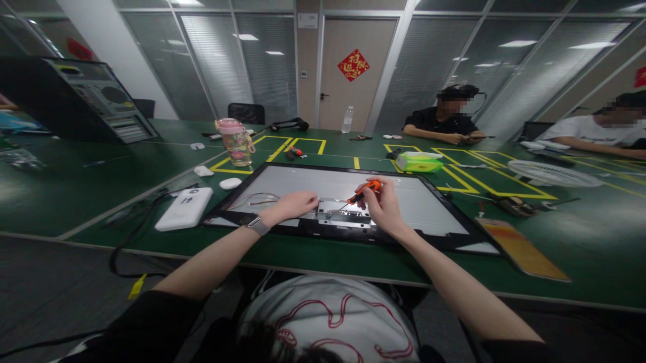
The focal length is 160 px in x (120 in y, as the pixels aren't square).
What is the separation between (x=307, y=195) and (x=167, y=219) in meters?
0.300

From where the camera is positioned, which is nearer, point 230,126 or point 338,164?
point 230,126

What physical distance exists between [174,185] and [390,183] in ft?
1.980

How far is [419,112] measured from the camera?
138.3 centimetres

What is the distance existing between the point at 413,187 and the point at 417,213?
0.474ft

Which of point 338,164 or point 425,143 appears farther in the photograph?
point 425,143

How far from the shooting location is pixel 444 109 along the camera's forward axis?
129.2 centimetres

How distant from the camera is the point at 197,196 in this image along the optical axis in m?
0.399

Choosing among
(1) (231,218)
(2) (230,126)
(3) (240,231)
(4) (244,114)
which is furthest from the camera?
(4) (244,114)

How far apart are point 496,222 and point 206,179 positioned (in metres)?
0.847

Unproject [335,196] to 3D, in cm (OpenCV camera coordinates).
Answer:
(4.8, 7.6, 42.8)

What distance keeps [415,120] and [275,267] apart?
1.789 meters

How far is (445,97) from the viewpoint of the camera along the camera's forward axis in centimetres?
120.5

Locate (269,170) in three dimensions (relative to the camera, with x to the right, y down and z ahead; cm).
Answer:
(-17.9, -2.3, 56.8)

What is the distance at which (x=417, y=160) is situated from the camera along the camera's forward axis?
1.992 feet

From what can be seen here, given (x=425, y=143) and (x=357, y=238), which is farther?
(x=425, y=143)

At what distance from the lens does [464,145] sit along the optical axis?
3.582 ft

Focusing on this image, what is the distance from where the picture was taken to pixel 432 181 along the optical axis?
0.554 metres

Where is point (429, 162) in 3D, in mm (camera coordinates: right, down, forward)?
(437, -68, 610)

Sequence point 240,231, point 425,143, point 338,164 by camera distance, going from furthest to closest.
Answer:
point 425,143 → point 338,164 → point 240,231

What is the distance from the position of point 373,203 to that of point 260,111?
189.1 centimetres

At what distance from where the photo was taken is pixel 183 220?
0.330 metres

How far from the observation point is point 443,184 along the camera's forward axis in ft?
1.793
